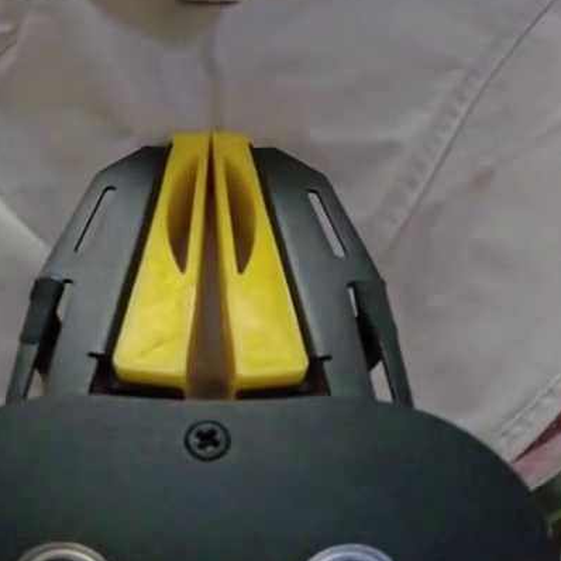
Measured from the camera, the surface at (260, 386) is 2.9 in away.
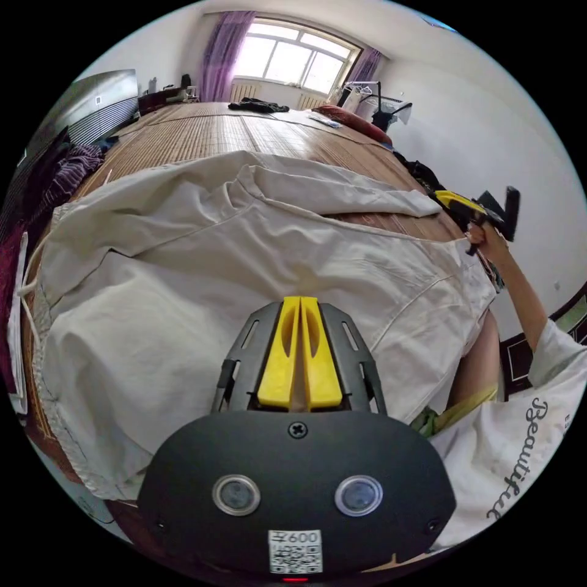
Measured from the camera, the surface at (323, 376) is 2.8 in away.
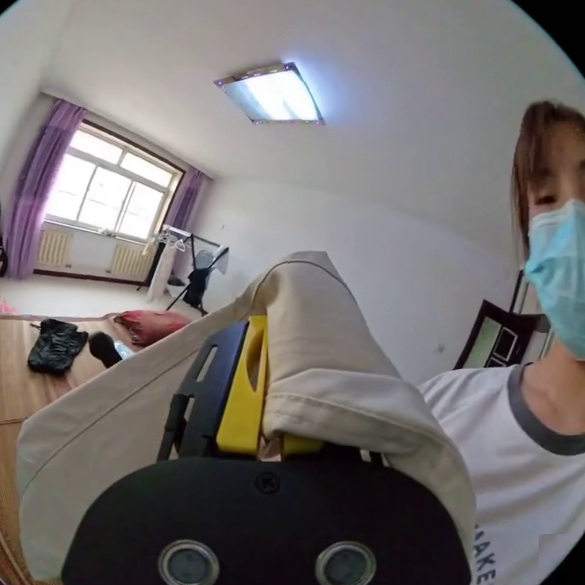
Measured from the camera, the surface at (209, 414) is 2.5 in away.
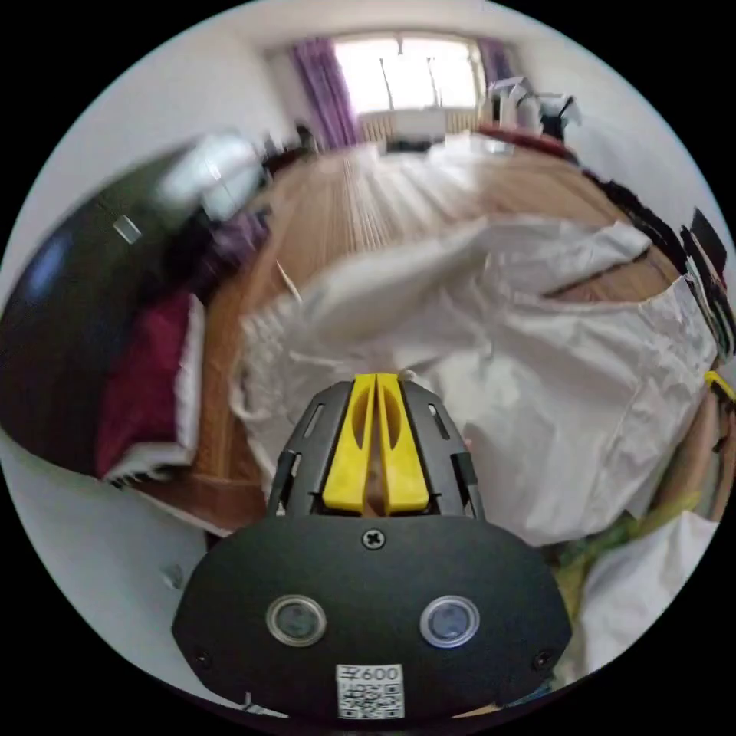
Measured from the camera, the surface at (336, 556) is 1.6 in away.
